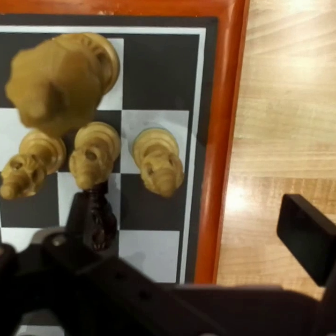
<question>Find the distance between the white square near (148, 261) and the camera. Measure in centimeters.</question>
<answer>23.7 cm</answer>
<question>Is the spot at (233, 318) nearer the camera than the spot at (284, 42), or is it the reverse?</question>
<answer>the spot at (233, 318)</answer>
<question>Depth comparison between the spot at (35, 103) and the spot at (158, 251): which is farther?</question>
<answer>the spot at (158, 251)</answer>
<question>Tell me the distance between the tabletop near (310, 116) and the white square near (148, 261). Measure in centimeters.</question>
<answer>14.5 cm</answer>
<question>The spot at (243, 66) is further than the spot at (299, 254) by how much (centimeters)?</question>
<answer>7.5 cm</answer>
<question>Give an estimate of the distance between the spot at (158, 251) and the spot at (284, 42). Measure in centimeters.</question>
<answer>15.5 cm</answer>
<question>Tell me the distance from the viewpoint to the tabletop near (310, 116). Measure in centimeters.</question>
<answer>24.0 cm</answer>
